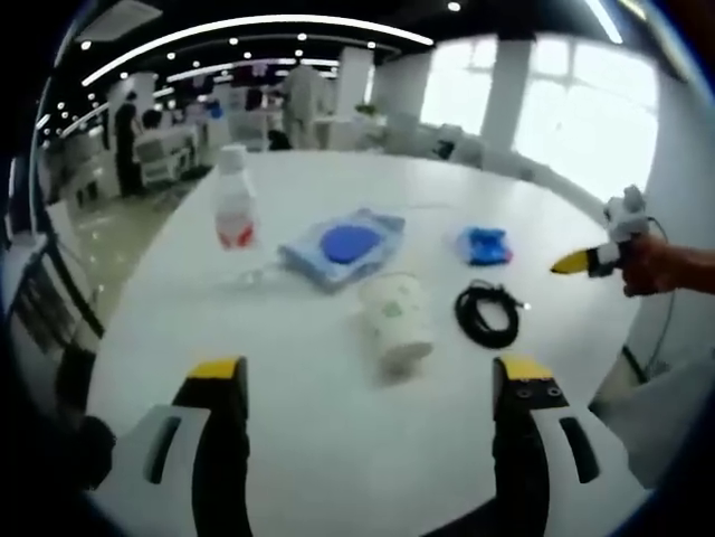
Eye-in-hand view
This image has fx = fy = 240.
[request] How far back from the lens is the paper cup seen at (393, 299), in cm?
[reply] 23 centimeters
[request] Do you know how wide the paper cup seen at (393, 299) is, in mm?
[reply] 58 millimeters
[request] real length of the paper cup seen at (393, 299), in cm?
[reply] 9 centimeters
